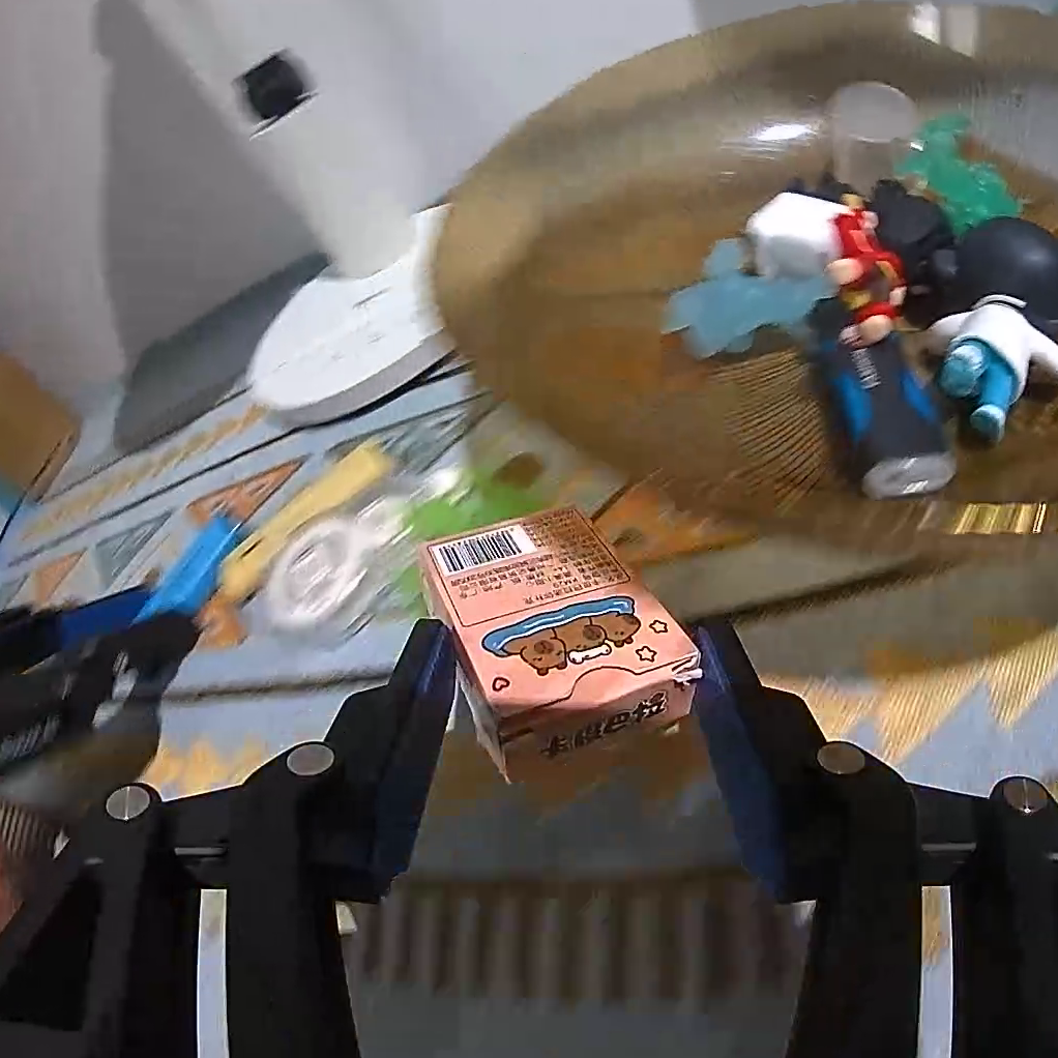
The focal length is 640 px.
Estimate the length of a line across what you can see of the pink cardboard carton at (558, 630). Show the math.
Actual span ≈ 3.8 cm
Endpoints: (461, 664), (654, 597)
Apparent span = √((654 - 461)² + (664 - 597)²) = 204 px
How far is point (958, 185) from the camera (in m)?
0.175
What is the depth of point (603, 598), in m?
0.119
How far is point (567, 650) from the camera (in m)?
0.107
